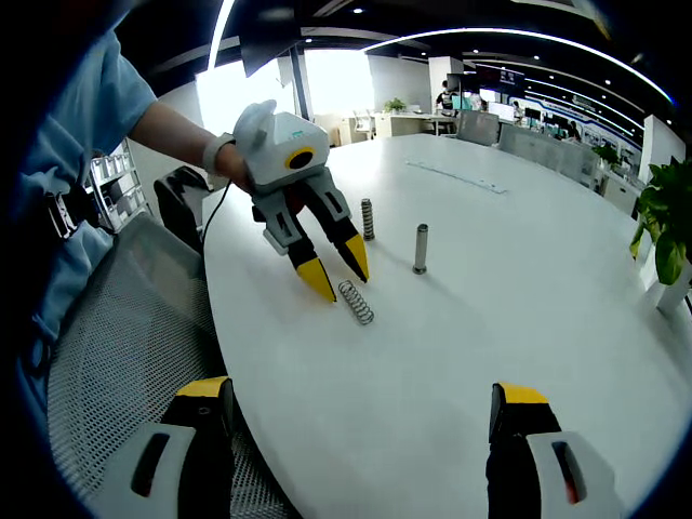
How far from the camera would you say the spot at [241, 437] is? Roughly 13.6 cm
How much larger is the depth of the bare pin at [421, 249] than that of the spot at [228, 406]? Roughly 15.4 cm
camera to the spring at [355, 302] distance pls Roughly 22.1 cm
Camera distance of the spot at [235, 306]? Roughly 24.7 cm
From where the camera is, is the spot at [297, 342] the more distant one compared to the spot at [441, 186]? No
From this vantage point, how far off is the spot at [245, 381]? Roughly 17.5 cm
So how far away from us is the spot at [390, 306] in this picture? Roughly 22.6 cm
